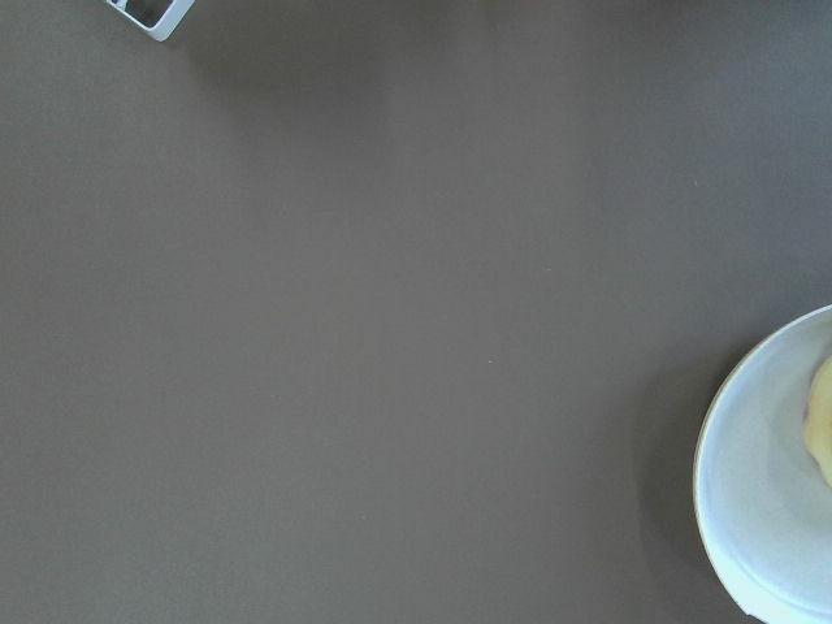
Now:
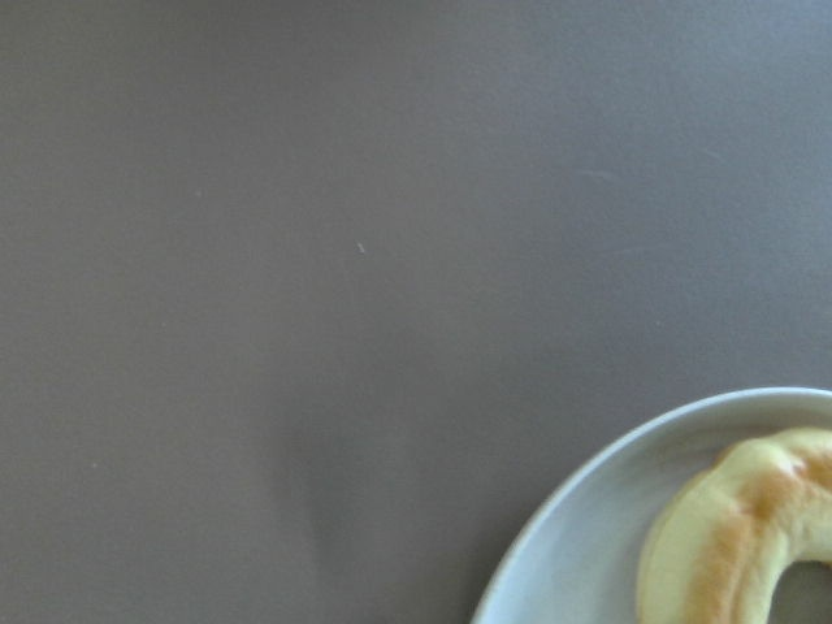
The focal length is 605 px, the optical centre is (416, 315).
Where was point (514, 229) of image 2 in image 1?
[765, 166]
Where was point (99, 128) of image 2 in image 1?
[543, 72]
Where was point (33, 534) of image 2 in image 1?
[489, 280]
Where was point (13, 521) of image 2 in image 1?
[481, 272]
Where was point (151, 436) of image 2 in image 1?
[550, 244]
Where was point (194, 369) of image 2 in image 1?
[576, 214]
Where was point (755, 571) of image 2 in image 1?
out of view
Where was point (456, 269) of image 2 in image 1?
[726, 184]
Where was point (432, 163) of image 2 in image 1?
[725, 119]
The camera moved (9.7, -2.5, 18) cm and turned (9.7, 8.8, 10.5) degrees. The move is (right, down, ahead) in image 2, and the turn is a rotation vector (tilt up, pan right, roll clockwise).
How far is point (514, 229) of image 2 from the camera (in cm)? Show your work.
Same point in image 1: (765, 166)
Lens distortion: small
Corrected for the turn = (765, 166) rotated by (-9.7, -8.8, -10.5) degrees = (622, 231)
Parallax in x = 622 − 514 = 108 px
Pixels from centre = 622 − 416 = 206 px
Depth = (focal length × move right − pixels from centre × move ahead) ÷ parallax = (605 × 9.7 − 206 × 18) ÷ 108 = (5868.5 − 3708) ÷ 108 = 2160.5 ÷ 108 = 20.0 cm
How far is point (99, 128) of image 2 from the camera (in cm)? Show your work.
Same point in image 1: (543, 72)
Lens distortion: small
Corrected for the turn = (543, 72) rotated by (-9.7, -8.8, -10.5) degrees = (410, 177)
Parallax in x = 410 − 99 = 311 px
Pixels from centre = 410 − 416 = -6 px
Depth = (focal length × move right − pixels from centre × move ahead) ÷ parallax = (605 × 9.7 − (-6) × 18) ÷ 311 = (5868.5 − (-108)) ÷ 311 = 5976.5 ÷ 311 = 19.2 cm
